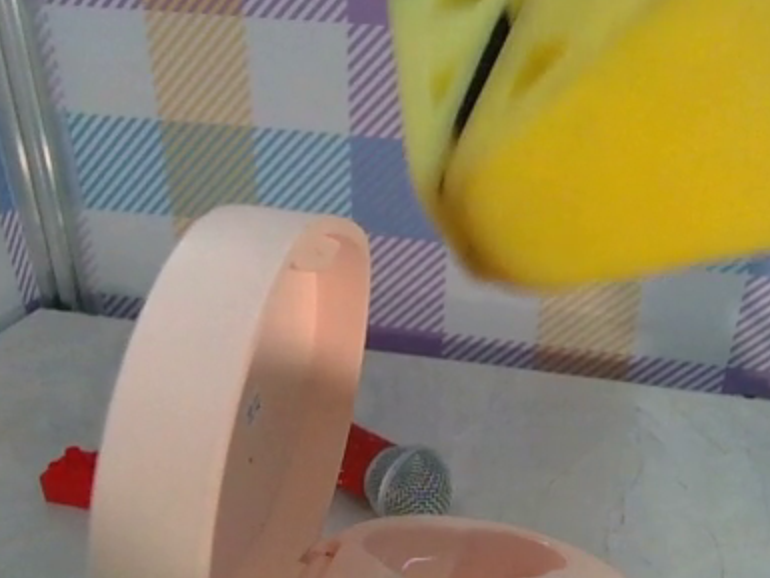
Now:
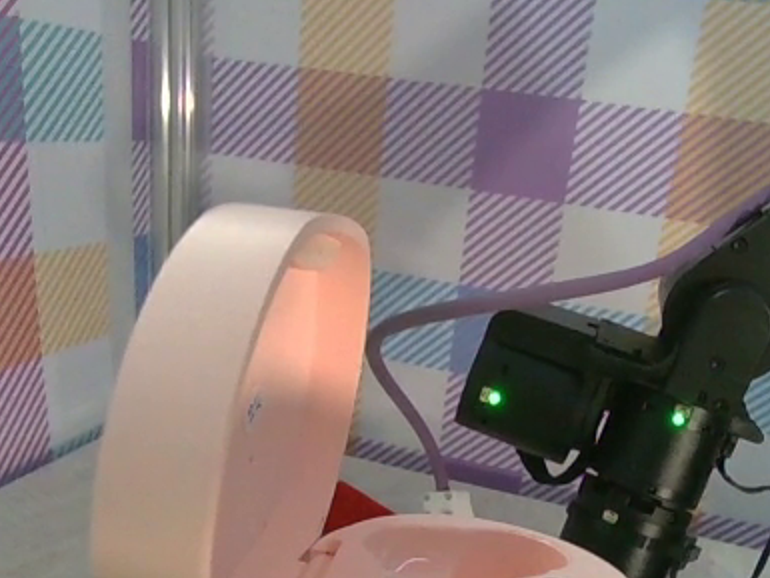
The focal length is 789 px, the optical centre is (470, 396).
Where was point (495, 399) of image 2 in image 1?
hidden
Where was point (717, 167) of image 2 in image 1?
out of view
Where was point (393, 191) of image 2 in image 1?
[261, 32]
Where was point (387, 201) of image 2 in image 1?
[256, 45]
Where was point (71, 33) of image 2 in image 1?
out of view
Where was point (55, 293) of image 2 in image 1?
out of view
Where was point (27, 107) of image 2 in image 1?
out of view
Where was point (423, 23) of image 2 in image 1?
out of view
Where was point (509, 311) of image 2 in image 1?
moved
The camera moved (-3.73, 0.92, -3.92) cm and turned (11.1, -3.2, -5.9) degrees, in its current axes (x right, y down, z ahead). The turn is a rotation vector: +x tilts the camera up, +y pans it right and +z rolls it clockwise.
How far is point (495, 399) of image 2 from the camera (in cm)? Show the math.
Same point in image 1: hidden, so can't triangulate
Depth by eye ≈ 37.3 cm
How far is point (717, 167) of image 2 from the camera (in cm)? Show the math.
Same point in image 1: out of view, so can't triangulate
Depth by eye ≈ 66.2 cm
